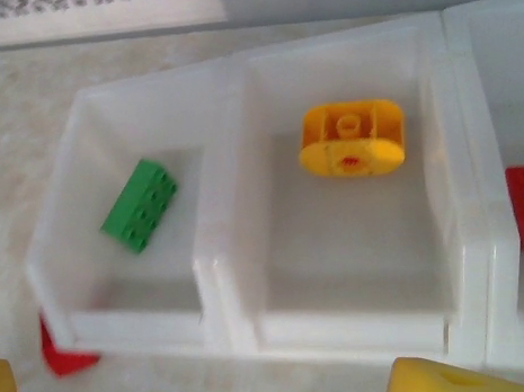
Which way along the image's horizontal axis does the yellow-orange lego at [352, 139] need to go to meet the green lego at [140, 204]? Reply with left or right.
Left
Assuming the containers at [228, 278] does not move, does the gripper need to slide leftward to line up with it? Write 1 for yes and 0 for no.
0
I need the image direction: is the green lego at [140, 204] up or down from the containers at [228, 278] in this shot?
Up
